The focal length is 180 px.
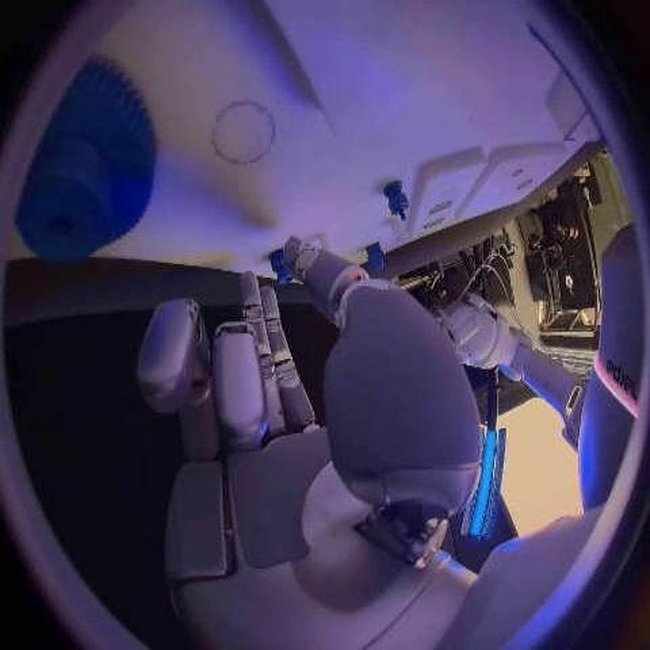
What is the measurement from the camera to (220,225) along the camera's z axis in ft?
0.301

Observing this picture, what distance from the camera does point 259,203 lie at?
9.0 cm

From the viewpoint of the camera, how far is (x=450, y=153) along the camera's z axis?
0.081 metres

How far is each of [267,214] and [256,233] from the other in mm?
18

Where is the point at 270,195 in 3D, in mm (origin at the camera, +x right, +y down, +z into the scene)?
(-27, -55, 87)

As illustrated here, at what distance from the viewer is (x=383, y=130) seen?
2.53 inches

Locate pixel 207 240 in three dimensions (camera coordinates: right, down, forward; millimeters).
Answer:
(-70, -42, 98)

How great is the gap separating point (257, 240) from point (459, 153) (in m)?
0.150

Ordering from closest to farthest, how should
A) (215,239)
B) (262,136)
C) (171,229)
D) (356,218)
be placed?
(262,136) → (171,229) → (215,239) → (356,218)

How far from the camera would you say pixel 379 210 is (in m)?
0.140

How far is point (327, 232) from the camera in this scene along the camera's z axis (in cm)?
15.0

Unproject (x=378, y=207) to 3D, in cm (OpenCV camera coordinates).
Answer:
(4.8, -7.7, 13.6)

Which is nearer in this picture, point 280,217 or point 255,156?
point 255,156

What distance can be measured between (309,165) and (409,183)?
8.1 cm

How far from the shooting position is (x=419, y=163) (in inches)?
3.58

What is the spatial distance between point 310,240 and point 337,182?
0.203 ft

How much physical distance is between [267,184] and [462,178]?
0.141m

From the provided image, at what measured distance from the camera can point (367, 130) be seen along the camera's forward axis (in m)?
0.063

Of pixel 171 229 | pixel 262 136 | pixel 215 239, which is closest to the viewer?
pixel 262 136

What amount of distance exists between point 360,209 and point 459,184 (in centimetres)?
8.7

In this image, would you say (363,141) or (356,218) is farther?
(356,218)

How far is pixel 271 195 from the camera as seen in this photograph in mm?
88

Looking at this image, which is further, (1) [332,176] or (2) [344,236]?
(2) [344,236]
